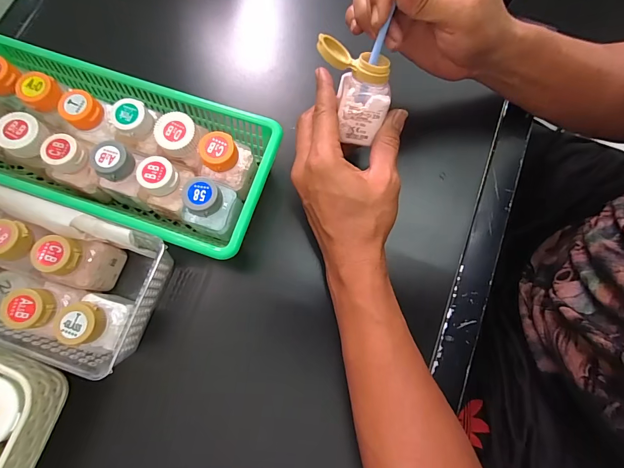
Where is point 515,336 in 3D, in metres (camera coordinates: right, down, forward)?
(0.260, 0.131, 0.439)

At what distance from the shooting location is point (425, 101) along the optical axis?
1.424 feet

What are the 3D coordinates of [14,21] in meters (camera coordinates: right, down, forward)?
(-0.343, -0.245, 0.396)

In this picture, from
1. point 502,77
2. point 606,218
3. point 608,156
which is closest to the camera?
point 502,77

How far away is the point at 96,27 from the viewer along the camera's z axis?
479 millimetres

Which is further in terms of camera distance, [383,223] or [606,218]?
[606,218]

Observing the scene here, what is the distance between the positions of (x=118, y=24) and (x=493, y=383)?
0.70m

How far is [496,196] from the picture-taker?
360 mm

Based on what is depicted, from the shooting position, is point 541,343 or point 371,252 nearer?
point 371,252

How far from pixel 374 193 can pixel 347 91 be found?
0.09m

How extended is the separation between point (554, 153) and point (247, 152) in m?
0.47

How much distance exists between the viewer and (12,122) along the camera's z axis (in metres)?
0.29

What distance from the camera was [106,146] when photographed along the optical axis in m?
0.28

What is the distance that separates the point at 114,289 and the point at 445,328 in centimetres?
31.6

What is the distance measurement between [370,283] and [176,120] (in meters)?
0.21

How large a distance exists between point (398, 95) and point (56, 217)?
1.262 ft

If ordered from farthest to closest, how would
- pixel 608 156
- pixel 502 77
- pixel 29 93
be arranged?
pixel 608 156 → pixel 502 77 → pixel 29 93

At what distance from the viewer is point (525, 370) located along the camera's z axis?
420mm

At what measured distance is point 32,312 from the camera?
9.87 inches

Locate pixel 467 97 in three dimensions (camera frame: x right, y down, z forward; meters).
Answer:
(0.192, -0.168, 0.424)

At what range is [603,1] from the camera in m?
0.88

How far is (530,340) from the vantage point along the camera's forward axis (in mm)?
430

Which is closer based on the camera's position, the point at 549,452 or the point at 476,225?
the point at 476,225
